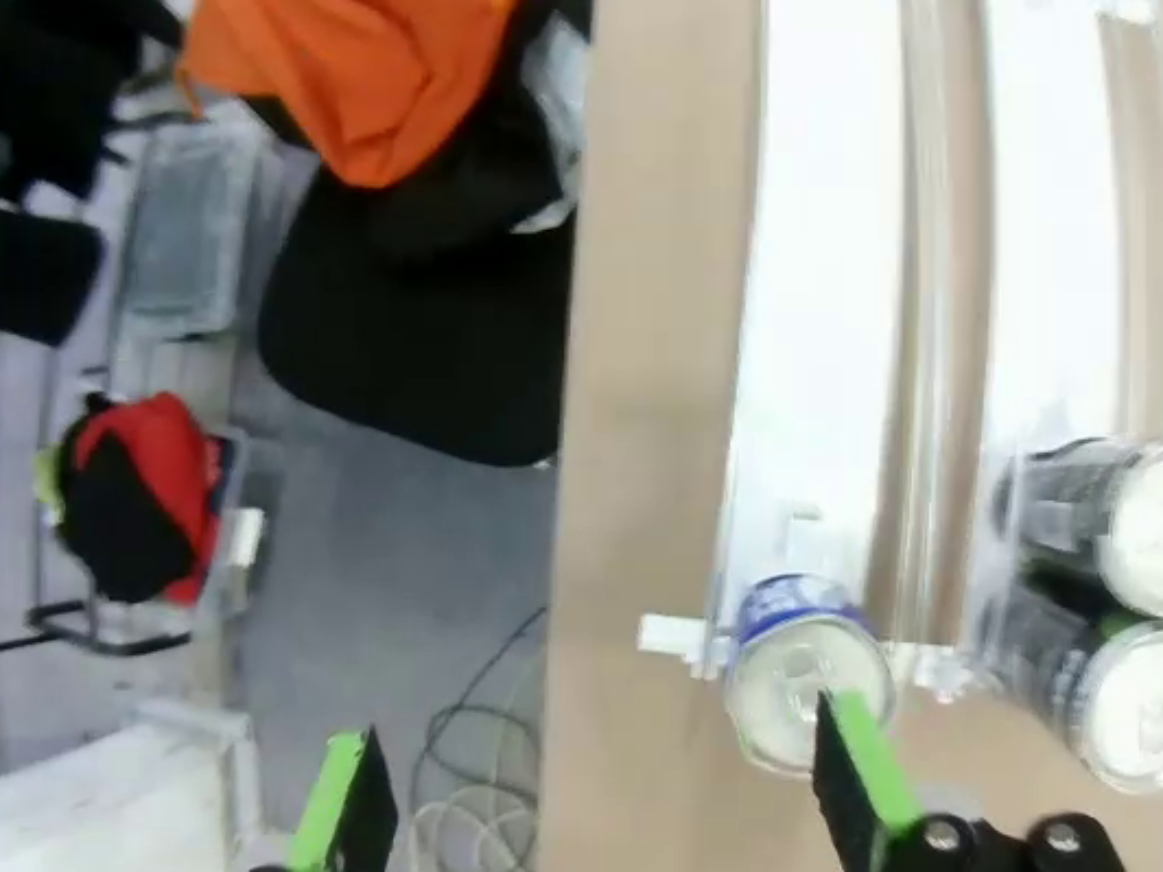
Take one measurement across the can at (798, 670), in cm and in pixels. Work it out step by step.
Physical span ≈ 4.8 cm
Edge pixels: (728, 709), (868, 632)
Apparent span = √((868 − 728)² + (709 − 632)²) = 160 px
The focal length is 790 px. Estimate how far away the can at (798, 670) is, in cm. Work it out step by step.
Depth = focal length × physical span / apparent span = 790 × 4.8 / 160 = 23.7 cm
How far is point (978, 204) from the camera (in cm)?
33.2
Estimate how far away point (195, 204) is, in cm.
134.7
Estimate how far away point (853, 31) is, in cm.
33.7
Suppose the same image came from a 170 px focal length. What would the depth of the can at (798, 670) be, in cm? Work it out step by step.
Depth = focal length × physical span / apparent span = 170 × 4.8 / 160 = 5.1 cm
